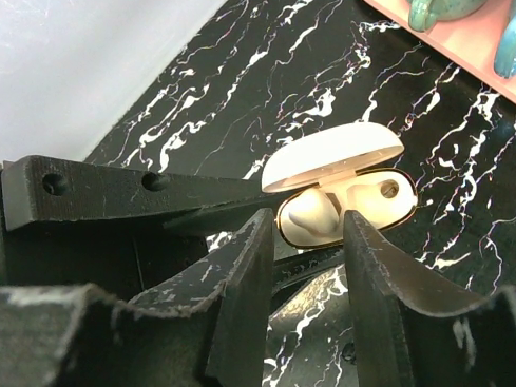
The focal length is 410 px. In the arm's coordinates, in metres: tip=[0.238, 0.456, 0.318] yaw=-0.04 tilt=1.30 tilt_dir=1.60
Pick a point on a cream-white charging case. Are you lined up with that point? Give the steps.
Cream-white charging case: pixel (323, 163)
Where the gripper would land, going straight down: (309, 223)
Error right in the picture ~ 0.009 m
Error up in the picture ~ 0.016 m
Picture right, in the arm's axes = (cos(yaw), sin(yaw)) = (cos(-0.04), sin(-0.04)) = (0.999, -0.040)
Picture up, in the arm's axes = (-sin(yaw), cos(yaw)) = (0.040, 0.999)
Move = error right * picture right + error up * picture up = 0.009 * (0.999, -0.040) + 0.016 * (0.040, 0.999) = (0.010, 0.016) m
Target = tip + move = (0.238, 0.456) + (0.010, 0.016) = (0.248, 0.472) m
Length of the move = sqrt(0.010**2 + 0.016**2) = 0.019 m
Lined up (within 0.02 m)? 0.019 < 0.02, so yes
